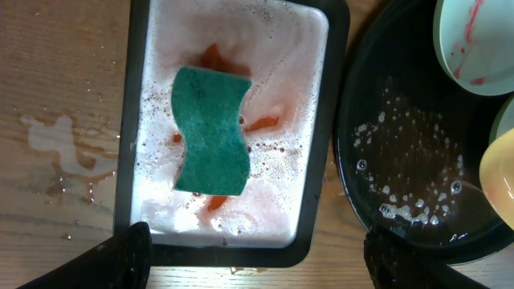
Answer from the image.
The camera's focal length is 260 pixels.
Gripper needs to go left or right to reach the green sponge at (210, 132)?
Going by the photo, left.
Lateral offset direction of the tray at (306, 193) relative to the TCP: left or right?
Easy: right.
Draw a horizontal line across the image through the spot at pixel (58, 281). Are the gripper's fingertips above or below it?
The gripper's fingertips appear above the spot at pixel (58, 281) in the image.
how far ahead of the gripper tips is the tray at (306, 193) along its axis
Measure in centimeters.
16.2 centimeters in the pointing direction.
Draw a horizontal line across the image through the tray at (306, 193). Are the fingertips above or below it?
In the image, the fingertips are below the tray at (306, 193).
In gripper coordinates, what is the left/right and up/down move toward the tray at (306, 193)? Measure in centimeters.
Shift 5.2 centimeters right and 10.1 centimeters down.
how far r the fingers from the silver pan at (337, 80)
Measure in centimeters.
That's about 22.5 centimeters.
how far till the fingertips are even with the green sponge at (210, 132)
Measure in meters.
0.151 meters or so.
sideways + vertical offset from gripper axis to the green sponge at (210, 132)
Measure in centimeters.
You'd move 4.4 centimeters left and 2.4 centimeters down.
